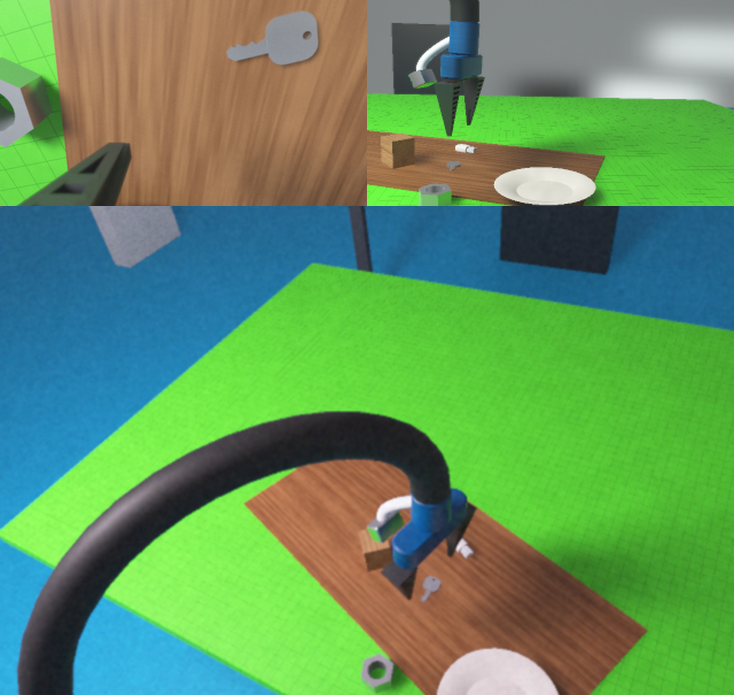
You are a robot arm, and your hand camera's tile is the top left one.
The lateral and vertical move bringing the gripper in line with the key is 2.0cm to the right and 1.6cm up.
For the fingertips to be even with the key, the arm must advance 6.5cm.
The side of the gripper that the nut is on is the left.
